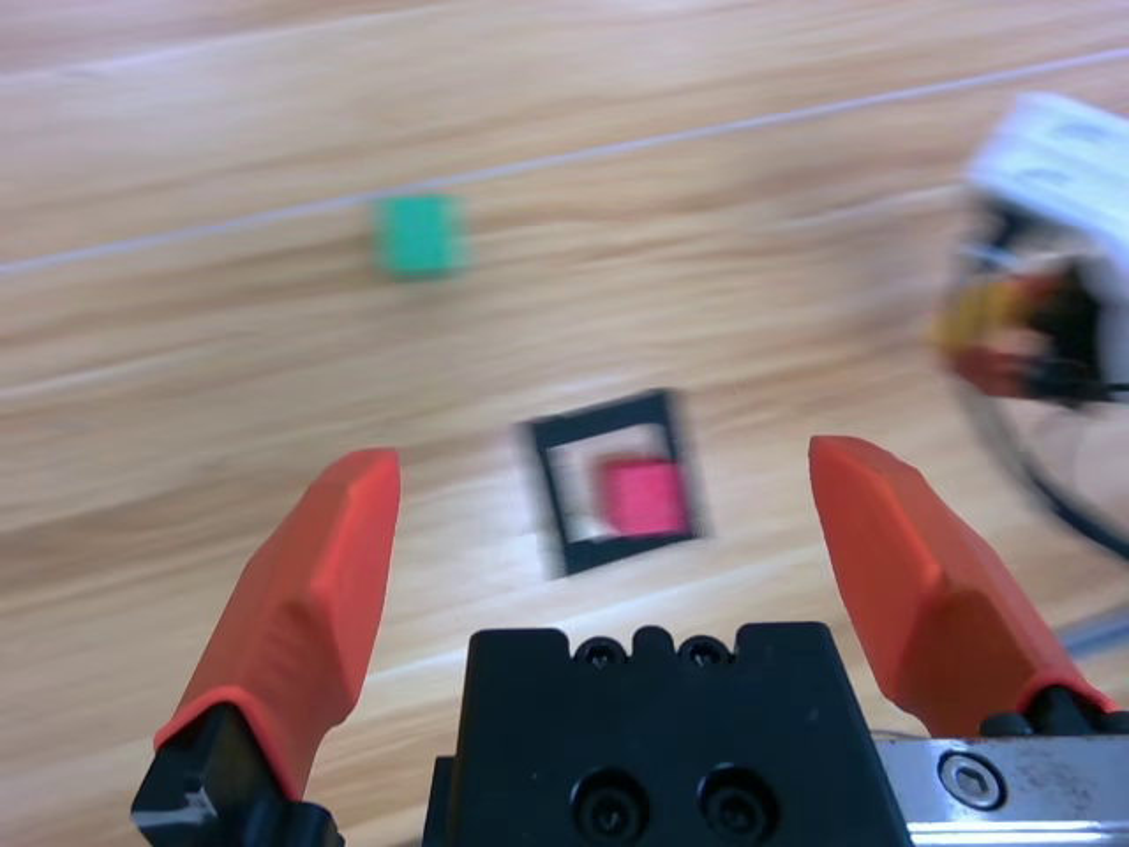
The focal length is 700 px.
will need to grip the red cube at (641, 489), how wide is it about 0.053 m
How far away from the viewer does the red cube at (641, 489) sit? about 0.429 m
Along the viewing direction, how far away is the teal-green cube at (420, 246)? about 0.376 m
